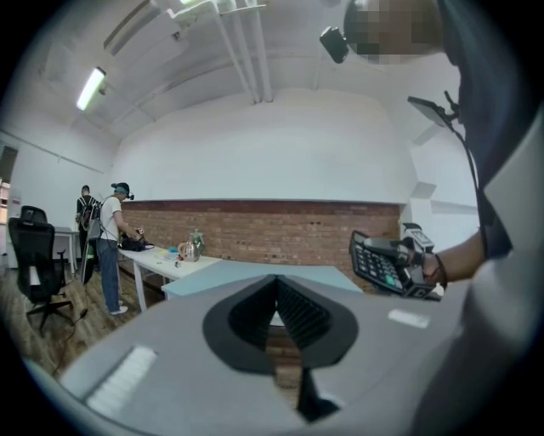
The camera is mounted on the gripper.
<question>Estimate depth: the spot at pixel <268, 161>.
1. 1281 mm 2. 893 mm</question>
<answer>1. 1281 mm</answer>
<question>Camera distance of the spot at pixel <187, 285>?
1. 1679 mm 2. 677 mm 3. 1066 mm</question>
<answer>2. 677 mm</answer>
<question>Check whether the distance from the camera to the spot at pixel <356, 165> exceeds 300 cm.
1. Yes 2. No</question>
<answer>2. No</answer>
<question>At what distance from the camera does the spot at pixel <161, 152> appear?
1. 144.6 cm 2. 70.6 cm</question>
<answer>1. 144.6 cm</answer>
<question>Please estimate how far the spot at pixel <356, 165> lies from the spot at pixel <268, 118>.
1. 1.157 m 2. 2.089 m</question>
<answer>1. 1.157 m</answer>
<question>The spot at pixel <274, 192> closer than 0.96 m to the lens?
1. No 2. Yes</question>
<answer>1. No</answer>
